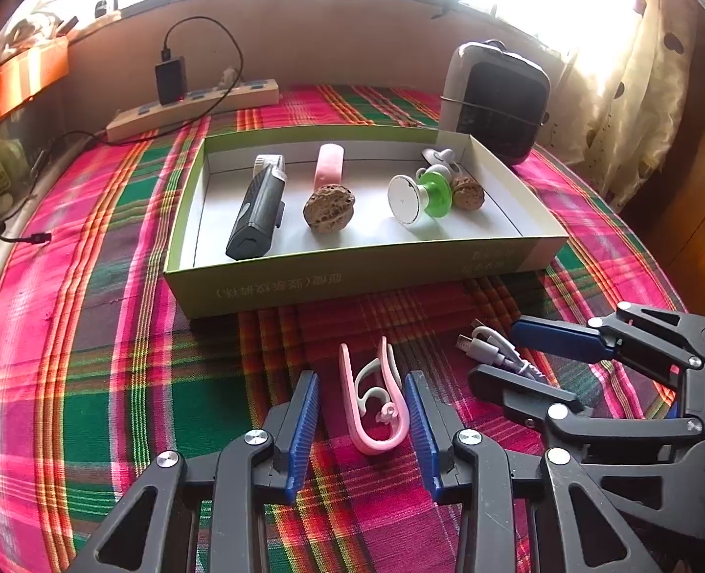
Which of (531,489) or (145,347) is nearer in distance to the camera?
(531,489)

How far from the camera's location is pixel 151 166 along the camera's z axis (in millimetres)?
233

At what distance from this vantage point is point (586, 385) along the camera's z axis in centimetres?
13.5

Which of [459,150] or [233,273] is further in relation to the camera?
[459,150]

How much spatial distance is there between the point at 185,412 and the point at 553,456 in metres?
0.138

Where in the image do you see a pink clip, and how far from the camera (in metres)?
(373, 401), 0.123 metres

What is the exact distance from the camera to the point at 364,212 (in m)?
0.202

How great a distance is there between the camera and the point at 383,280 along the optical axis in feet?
0.499

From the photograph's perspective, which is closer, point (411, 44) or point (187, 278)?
point (187, 278)

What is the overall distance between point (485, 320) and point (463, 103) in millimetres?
223

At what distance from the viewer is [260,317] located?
143 millimetres

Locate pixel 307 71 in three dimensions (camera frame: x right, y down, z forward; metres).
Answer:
(-0.079, -0.370, 0.418)

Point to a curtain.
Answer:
(630, 78)

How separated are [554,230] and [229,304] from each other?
0.697 ft

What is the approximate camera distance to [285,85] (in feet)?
1.400

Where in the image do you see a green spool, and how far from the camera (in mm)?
[418, 195], 173 mm

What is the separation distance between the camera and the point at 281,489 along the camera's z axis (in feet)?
0.203

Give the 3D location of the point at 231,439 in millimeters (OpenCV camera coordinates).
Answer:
(-50, 62, 105)

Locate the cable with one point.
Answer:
(493,349)

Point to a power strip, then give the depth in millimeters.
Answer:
(190, 109), 308 millimeters

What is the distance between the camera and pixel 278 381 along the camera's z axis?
0.409 feet

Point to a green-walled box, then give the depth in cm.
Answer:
(341, 275), 14.0 cm

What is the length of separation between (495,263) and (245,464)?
164 millimetres
